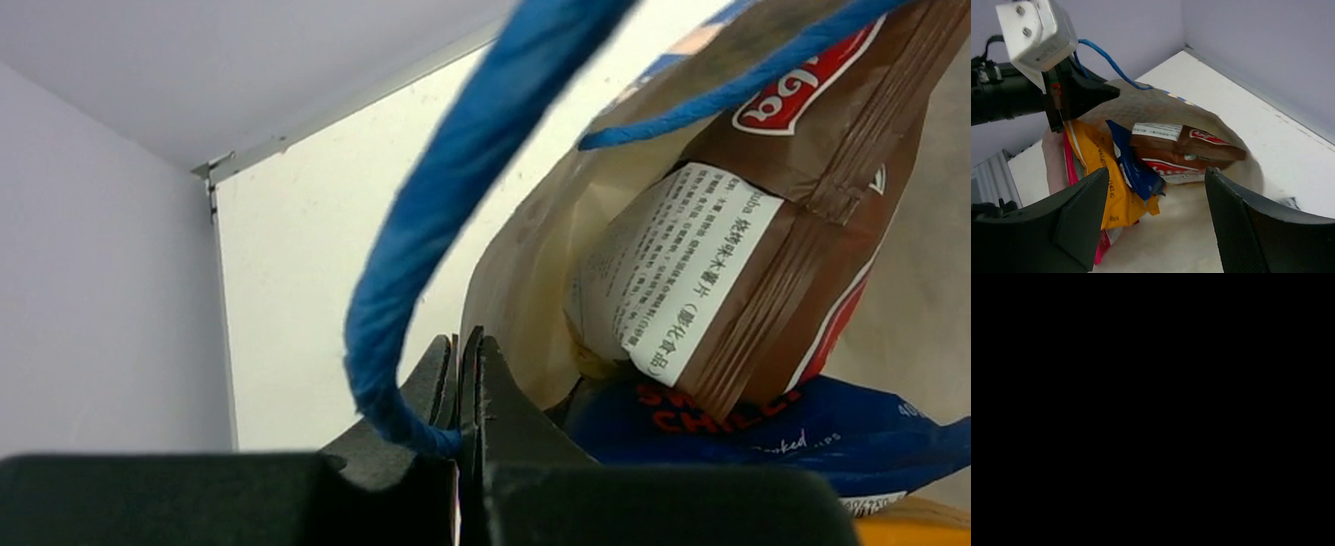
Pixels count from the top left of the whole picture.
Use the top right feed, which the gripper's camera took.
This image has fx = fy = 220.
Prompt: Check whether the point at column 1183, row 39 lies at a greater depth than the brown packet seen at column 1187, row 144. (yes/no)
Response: Yes.

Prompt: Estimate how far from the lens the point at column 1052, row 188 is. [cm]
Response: That's 30.9 cm.

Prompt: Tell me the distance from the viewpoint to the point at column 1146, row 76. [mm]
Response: The depth is 779 mm.

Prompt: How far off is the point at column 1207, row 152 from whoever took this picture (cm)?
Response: I'd estimate 30.8 cm.

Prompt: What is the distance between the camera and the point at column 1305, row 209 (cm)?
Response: The camera is 46.9 cm from the point at column 1305, row 209.

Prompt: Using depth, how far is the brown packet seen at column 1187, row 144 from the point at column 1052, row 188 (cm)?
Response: Approximately 19.6 cm.

